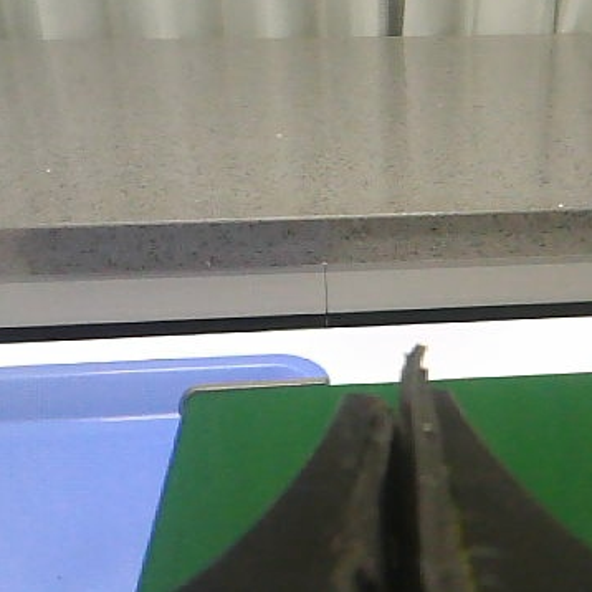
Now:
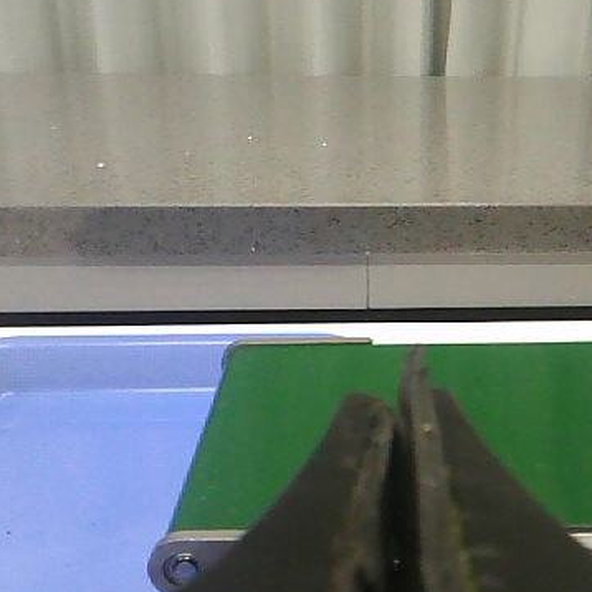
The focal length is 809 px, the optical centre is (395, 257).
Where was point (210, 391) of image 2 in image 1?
[174, 424]
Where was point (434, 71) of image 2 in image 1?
[391, 29]
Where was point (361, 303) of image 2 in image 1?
[319, 307]
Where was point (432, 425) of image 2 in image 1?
on the gripper
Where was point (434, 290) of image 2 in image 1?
[392, 294]
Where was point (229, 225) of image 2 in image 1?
[183, 240]
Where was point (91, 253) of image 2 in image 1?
[44, 272]
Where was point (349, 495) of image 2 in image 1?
on the gripper
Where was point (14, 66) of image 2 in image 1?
out of view
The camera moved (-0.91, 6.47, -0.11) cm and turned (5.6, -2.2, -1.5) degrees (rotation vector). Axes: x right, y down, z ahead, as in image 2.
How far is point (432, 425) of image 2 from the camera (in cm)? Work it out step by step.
In image 1: it moves with the camera, so can't triangulate
Depth: about 10.3 cm
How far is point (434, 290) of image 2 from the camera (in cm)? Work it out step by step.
In image 1: (392, 294)
Lens distortion: small
Corrected for the turn = (392, 294) rotated by (-5.6, 2.2, 1.5) degrees = (421, 374)
Shift in y = 374 - 290 = 84 px
Pixels from centre = 374 - 257 = 117 px
Depth = (focal length * move down - pixels from centre * move ahead) / shift = (809 * 6.47 - 117 * (-0.11)) / 84 = (5234.23 - (-12.87)) / 84 = 5247.1 / 84 = 62.5 cm
